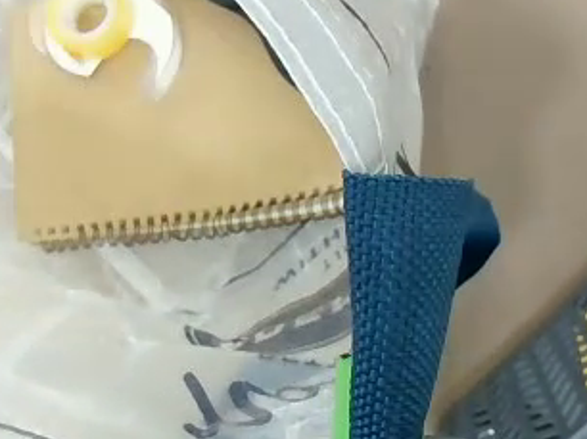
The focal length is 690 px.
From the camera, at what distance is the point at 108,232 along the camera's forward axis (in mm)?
371

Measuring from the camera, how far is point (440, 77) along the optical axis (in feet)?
1.253

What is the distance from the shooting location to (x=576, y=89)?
14.80 inches

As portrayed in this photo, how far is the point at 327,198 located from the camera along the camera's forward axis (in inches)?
13.12

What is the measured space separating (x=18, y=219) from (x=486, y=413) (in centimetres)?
29.5

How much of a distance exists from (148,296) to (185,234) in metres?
0.050

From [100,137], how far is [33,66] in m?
0.065

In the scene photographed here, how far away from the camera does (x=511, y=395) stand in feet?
1.225

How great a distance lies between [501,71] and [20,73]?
27.9 cm

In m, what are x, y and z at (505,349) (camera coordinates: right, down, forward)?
(0.134, 0.082, 0.422)

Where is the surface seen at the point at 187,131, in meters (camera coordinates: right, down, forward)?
(-0.055, -0.046, 0.357)

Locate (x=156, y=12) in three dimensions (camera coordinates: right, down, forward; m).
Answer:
(-0.073, -0.111, 0.356)

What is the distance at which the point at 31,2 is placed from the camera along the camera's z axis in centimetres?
37.8

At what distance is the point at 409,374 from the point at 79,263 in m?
0.329

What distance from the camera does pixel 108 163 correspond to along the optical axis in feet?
1.211

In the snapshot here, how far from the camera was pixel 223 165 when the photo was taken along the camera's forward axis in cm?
35.0

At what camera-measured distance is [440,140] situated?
1.285 ft
